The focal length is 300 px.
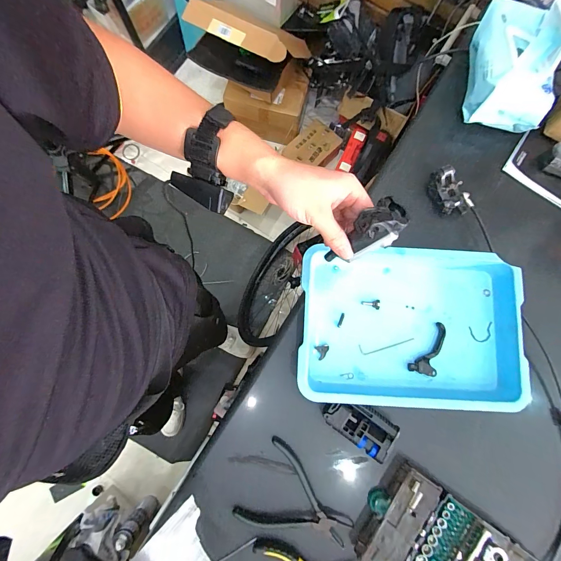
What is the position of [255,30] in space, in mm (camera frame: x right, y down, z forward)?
(-88, -868, 1045)

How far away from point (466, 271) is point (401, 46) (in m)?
1.066

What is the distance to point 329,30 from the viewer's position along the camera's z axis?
120.5cm

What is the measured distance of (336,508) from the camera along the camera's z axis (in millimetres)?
418

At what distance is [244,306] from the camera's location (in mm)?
1295

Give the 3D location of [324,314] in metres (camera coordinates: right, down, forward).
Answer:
(0.068, 0.052, 0.466)

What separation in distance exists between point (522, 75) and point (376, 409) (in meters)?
0.555

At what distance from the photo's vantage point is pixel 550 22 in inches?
17.37

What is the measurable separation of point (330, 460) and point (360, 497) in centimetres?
6.2

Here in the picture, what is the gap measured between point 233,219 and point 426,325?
111.2cm

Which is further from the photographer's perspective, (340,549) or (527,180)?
(527,180)

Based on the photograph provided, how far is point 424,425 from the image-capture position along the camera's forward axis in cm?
45.5

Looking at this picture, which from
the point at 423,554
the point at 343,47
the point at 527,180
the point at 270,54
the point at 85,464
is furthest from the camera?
the point at 343,47

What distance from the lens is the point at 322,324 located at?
0.464 meters

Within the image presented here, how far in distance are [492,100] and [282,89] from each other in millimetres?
1008

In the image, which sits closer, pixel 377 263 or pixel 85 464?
pixel 85 464

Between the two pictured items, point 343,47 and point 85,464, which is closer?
point 85,464

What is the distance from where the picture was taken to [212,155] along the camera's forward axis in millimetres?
310

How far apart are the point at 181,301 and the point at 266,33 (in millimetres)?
1064

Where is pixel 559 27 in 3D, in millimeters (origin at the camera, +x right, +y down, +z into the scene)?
(403, -365, 435)

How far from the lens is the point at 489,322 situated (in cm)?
47.1

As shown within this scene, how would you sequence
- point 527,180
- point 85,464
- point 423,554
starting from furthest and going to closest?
point 527,180 > point 423,554 > point 85,464

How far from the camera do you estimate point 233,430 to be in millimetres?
444
